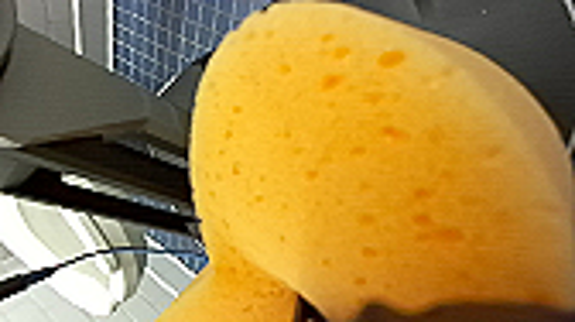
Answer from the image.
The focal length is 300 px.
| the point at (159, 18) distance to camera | 87 cm |
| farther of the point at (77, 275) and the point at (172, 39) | the point at (172, 39) |
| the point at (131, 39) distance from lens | 96 cm |
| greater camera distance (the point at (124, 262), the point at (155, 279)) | the point at (155, 279) |
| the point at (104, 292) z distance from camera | 63 cm |
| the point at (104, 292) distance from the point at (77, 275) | 8 cm |
